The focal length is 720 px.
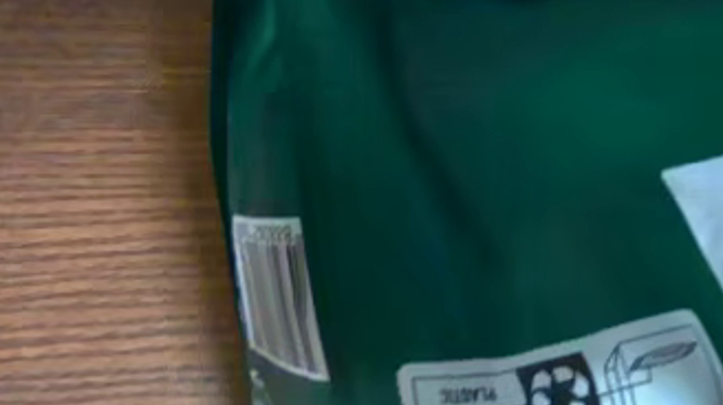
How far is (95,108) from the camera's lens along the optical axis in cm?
15.4

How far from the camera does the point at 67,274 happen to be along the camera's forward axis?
154mm

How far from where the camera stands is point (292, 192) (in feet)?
0.327

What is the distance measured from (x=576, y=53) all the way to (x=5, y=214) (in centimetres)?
11.4

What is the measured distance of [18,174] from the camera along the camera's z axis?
15.1cm

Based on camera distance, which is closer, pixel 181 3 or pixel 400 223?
pixel 400 223

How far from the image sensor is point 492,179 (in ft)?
0.316

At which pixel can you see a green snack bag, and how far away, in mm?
(627,322), 90 mm

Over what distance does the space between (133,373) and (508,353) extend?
100 millimetres

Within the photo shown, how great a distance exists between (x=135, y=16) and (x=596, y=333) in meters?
0.114

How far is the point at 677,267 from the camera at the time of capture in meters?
0.095

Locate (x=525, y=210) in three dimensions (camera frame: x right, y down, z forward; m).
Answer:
(0.022, 0.001, 0.095)

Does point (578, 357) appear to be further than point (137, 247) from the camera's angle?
No

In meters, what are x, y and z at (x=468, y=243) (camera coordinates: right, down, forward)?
(0.014, 0.005, 0.092)

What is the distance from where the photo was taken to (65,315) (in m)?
0.155

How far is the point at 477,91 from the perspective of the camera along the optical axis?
102 millimetres

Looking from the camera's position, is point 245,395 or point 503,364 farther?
point 245,395
